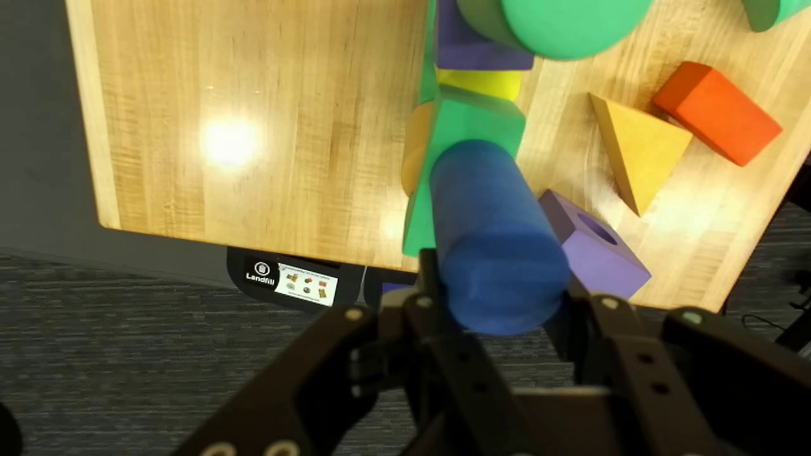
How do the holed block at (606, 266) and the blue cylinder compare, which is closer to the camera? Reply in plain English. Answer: The blue cylinder is closer.
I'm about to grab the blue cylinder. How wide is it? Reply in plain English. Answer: 3.5 cm or so.
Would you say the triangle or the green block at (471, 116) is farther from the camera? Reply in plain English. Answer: The triangle is further away.
